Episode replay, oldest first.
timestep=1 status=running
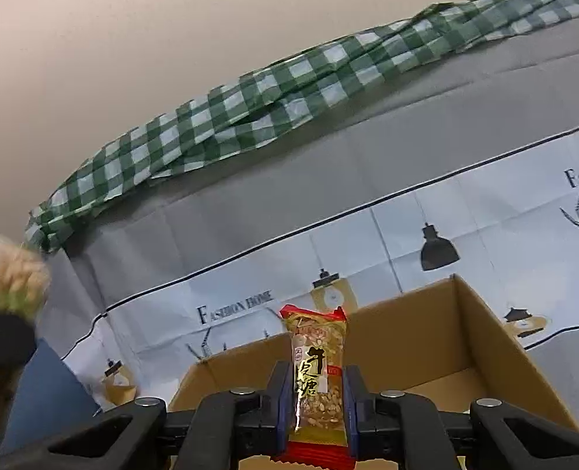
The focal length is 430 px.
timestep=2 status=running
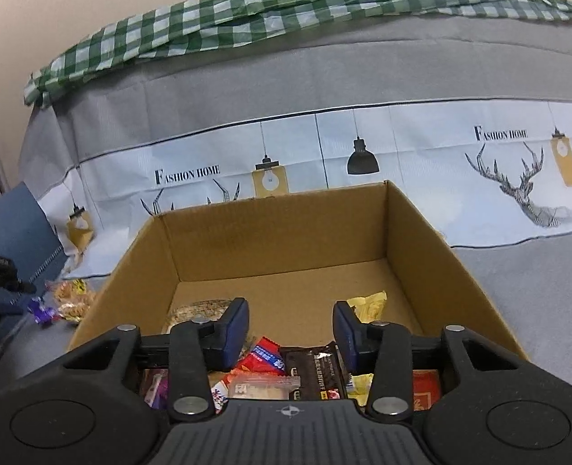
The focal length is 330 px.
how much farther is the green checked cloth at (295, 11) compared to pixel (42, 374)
Approx. 47.4 cm
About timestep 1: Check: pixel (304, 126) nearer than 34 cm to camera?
Nope
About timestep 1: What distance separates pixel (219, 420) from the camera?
Approx. 8.2 cm
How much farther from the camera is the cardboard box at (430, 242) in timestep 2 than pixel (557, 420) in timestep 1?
9.2 cm
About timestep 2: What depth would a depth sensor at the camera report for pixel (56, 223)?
Approx. 54.1 cm
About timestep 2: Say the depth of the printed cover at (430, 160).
Approx. 56.4 cm
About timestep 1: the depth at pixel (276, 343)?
Approx. 42.1 cm
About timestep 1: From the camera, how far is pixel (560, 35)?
Approx. 57.5 cm
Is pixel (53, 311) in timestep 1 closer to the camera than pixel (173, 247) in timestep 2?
Nope
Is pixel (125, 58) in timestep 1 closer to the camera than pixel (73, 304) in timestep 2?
Nope
